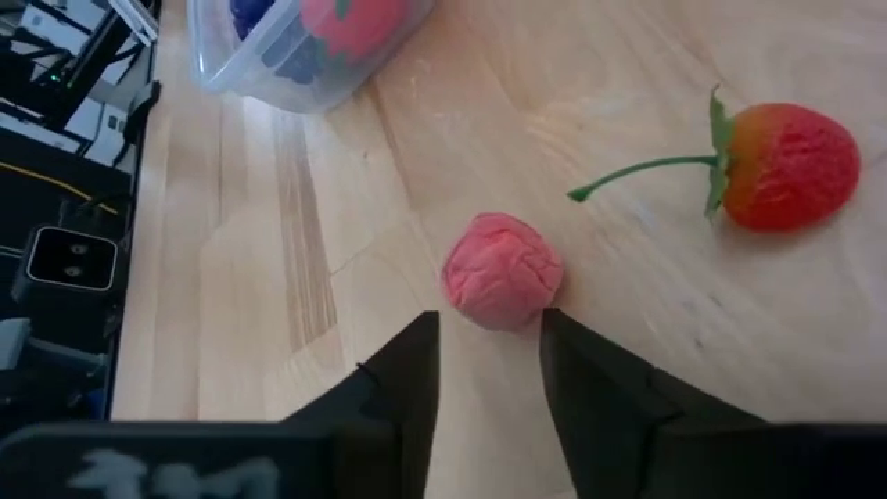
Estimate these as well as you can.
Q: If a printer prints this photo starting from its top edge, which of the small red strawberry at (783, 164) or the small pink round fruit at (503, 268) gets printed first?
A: The small red strawberry
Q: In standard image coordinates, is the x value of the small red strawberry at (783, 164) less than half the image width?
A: No
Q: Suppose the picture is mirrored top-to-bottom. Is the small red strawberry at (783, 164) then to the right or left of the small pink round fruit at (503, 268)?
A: Right
